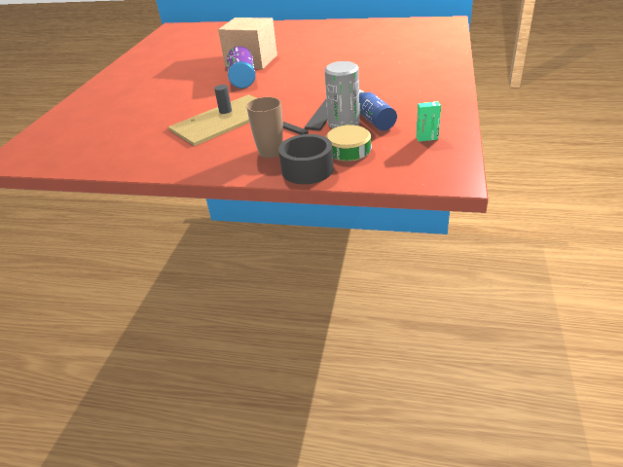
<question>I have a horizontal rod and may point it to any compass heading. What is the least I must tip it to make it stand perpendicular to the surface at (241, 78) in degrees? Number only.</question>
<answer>0</answer>
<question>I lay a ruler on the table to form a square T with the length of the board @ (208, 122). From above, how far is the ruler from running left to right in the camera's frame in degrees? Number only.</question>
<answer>53</answer>
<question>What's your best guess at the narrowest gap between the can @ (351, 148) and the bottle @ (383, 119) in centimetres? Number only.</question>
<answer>4.2</answer>
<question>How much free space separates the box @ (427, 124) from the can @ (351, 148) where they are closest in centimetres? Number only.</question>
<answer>9.3</answer>
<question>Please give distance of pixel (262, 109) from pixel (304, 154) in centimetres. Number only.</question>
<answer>11.9</answer>
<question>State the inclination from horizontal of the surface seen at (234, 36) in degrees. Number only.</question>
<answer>90</answer>
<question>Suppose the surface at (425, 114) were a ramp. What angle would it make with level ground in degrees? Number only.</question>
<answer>90</answer>
